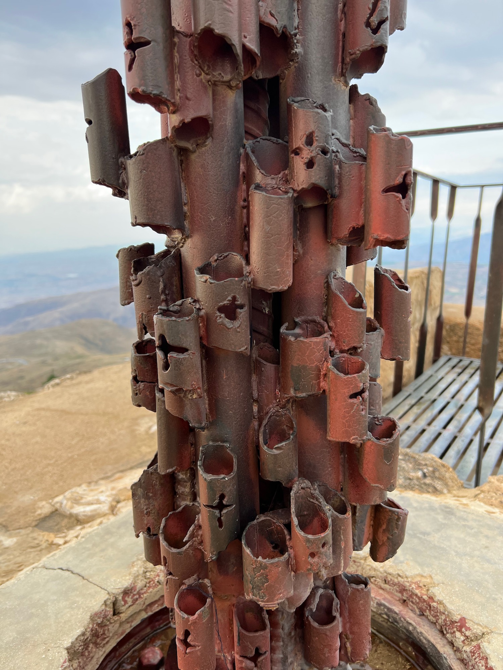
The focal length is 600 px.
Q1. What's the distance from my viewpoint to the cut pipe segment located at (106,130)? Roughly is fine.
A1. Looks like 71 centimeters.

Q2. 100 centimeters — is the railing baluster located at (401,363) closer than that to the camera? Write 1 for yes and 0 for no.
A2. 0

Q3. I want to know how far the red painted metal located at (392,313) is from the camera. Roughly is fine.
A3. About 77 centimeters from the camera.

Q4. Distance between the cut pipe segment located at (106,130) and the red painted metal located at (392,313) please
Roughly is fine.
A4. I'd say 42 centimeters.

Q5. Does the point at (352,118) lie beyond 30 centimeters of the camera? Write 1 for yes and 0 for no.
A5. 1

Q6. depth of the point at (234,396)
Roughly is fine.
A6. It's 75 centimeters away.

